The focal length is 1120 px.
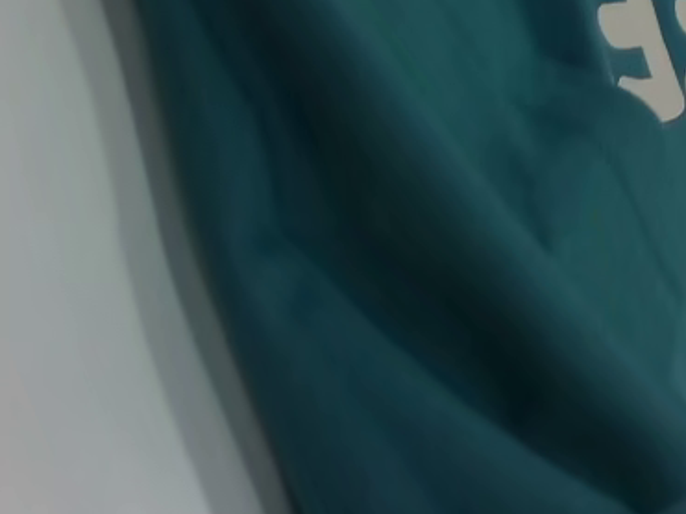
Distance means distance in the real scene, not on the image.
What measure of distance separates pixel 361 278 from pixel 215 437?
35mm

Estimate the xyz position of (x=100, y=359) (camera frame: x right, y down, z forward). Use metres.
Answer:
(-0.036, 0.015, 0.169)

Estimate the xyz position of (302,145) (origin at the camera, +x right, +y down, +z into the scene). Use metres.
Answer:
(-0.007, -0.018, 0.185)

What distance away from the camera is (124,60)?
184mm

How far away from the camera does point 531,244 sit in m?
0.193

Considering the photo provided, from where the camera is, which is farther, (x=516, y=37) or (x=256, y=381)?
(x=516, y=37)

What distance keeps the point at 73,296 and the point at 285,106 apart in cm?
4.6

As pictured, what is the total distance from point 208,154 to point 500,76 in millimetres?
81

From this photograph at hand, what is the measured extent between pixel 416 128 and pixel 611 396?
0.189 feet

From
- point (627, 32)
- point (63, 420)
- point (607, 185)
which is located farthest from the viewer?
point (627, 32)

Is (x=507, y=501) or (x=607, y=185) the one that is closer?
(x=507, y=501)

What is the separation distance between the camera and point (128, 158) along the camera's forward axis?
18.0cm

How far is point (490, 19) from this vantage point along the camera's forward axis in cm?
24.2

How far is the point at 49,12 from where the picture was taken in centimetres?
17.6

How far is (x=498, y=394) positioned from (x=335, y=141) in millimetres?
53

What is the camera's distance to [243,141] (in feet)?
0.600

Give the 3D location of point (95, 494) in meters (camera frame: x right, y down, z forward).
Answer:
(-0.035, 0.034, 0.163)

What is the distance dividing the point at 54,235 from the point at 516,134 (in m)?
0.105

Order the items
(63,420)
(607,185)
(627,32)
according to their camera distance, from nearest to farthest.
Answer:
(63,420), (607,185), (627,32)

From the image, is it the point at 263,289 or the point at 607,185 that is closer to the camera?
the point at 263,289

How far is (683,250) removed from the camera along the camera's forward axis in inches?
10.77

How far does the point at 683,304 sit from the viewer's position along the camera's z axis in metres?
0.267

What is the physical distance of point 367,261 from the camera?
0.188 meters
